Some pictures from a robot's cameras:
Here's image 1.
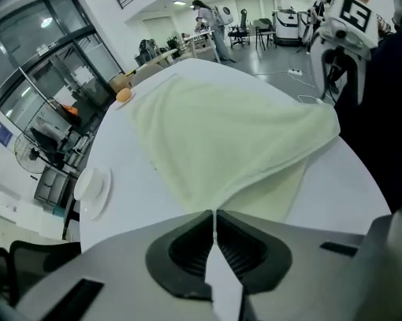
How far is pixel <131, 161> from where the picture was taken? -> 27.9 centimetres
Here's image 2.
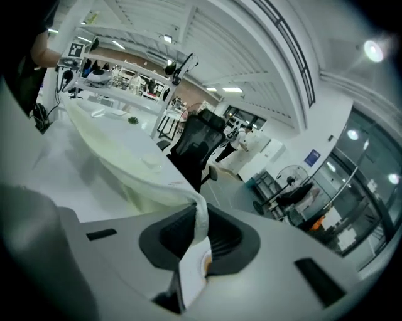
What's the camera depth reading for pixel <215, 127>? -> 109.6 centimetres
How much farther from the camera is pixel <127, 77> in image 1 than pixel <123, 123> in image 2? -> 215.5 centimetres
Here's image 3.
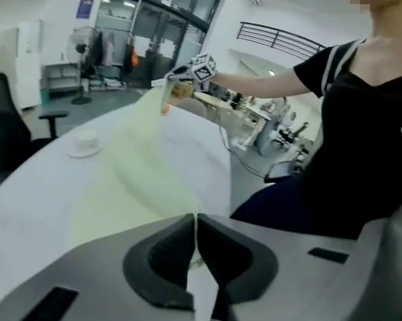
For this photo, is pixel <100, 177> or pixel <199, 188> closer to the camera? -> pixel <100, 177>
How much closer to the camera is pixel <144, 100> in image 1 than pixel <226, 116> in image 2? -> 455.0 centimetres
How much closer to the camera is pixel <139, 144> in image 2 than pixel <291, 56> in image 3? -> 211.6 centimetres
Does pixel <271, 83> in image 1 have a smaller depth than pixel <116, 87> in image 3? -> yes
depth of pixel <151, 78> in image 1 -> 62.5 centimetres
